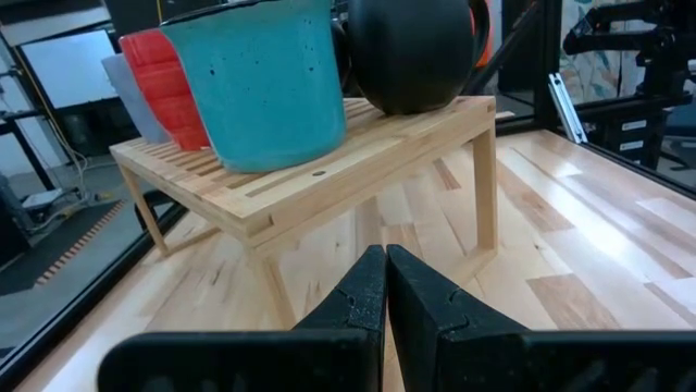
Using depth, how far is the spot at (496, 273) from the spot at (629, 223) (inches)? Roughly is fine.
7 in
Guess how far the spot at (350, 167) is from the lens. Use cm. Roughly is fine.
21 cm
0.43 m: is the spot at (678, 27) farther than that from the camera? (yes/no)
yes
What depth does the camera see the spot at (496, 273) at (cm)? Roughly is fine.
34 cm
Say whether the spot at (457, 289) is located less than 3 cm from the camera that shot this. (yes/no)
no
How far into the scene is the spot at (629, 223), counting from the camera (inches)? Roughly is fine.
15 in
